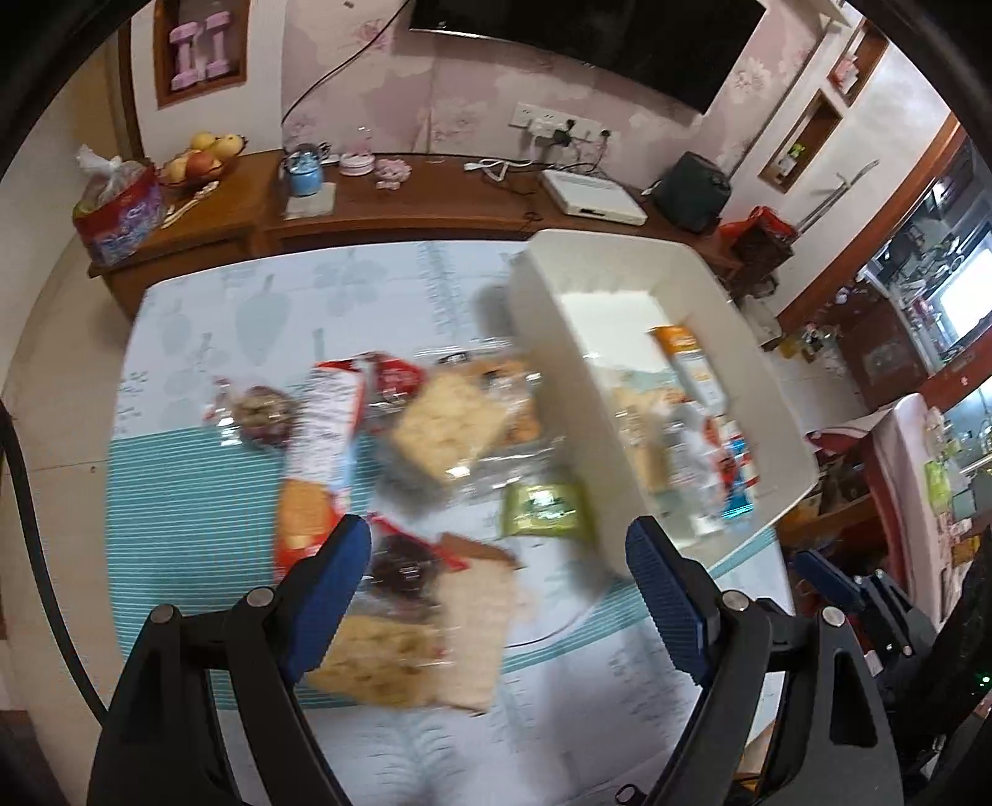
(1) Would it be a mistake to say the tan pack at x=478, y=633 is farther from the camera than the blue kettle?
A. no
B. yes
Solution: B
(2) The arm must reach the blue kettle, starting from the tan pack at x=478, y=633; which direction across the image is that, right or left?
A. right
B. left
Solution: B
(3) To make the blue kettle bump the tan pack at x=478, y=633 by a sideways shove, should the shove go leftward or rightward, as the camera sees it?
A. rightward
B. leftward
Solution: A
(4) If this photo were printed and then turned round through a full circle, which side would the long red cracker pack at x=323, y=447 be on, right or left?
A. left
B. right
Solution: A
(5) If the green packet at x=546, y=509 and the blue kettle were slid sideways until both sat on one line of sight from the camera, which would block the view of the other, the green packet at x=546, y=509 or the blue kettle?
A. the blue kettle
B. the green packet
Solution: B
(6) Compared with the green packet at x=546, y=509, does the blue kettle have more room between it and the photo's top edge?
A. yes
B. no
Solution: B
